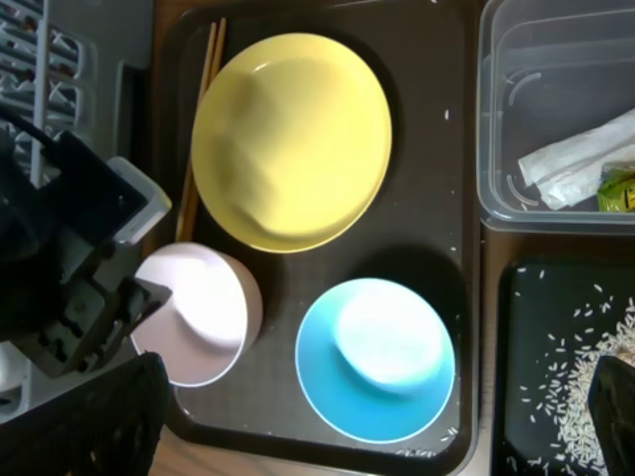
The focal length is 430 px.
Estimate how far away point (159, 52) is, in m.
0.421
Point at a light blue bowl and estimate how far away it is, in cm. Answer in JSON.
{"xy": [375, 415], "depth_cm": 33.4}
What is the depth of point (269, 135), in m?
0.385
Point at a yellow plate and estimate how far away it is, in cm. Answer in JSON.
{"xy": [293, 120], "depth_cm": 38.0}
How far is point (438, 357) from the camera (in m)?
0.338
